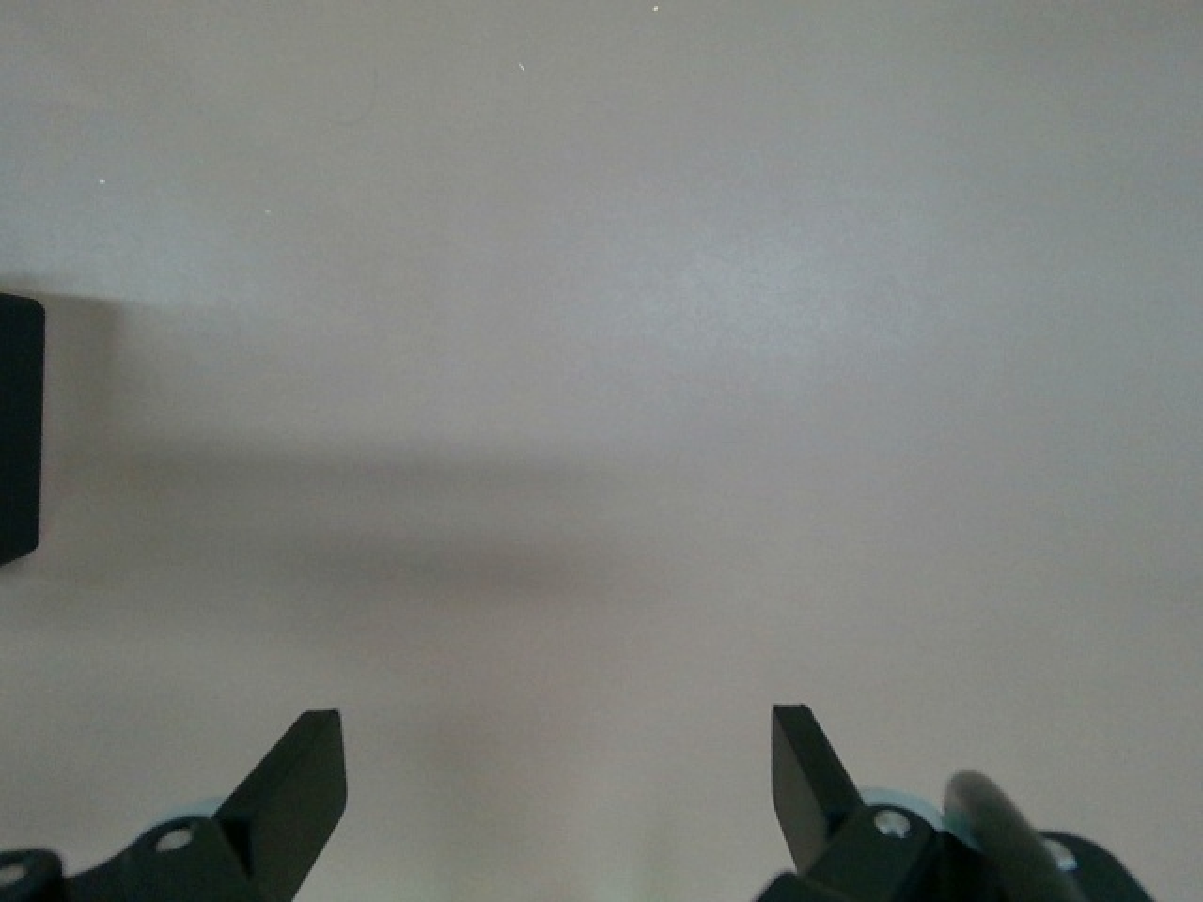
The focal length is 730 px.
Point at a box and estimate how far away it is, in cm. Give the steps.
Position in the image: (14, 425)
Opposite edges: (22, 297), (22, 557)
Apparent span = 557 - 297 = 260 px
True span ≈ 22.0 cm
Distance = focal length × true span / apparent span = 730 × 22.0 / 260 = 61.8 cm
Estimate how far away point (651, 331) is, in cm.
60.9
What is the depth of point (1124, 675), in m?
0.638
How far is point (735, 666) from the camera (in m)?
0.643
